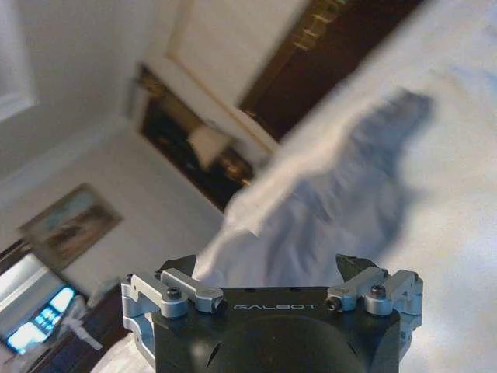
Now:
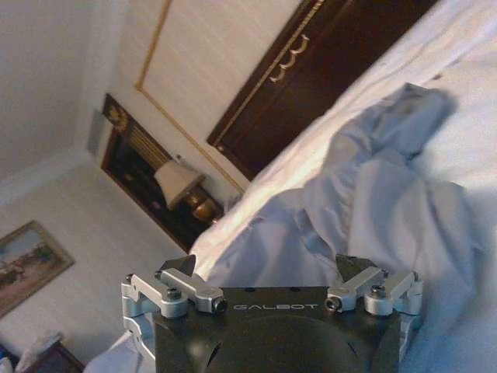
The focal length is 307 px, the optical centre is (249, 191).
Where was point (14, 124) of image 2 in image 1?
[62, 97]
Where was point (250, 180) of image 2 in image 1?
[278, 143]
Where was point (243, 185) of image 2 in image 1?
[272, 147]
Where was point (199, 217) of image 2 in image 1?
[231, 177]
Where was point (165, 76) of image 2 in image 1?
[196, 44]
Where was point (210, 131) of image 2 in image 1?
[242, 97]
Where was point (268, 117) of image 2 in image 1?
[295, 83]
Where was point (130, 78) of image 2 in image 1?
[162, 47]
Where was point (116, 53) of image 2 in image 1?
[148, 22]
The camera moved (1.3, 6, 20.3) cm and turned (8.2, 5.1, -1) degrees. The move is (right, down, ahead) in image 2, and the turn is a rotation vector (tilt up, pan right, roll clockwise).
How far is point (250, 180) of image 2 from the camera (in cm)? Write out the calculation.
Match in image 1: (278, 143)
Lens distortion: small
With the camera's turn undone = (278, 143) rotated by (-8.2, -5.1, 1) degrees = (251, 188)
Parallax in y = 188 − 180 = 8 px, too small to triangulate
Depth by eye ≈ 253.3 cm
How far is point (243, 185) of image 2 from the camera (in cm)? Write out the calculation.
Match in image 1: (272, 147)
Lens distortion: small
With the camera's turn undone = (272, 147) rotated by (-8.2, -5.1, 1) degrees = (245, 191)
Parallax in y = 191 − 185 = 6 px, too small to triangulate
Depth by eye ≈ 271.0 cm
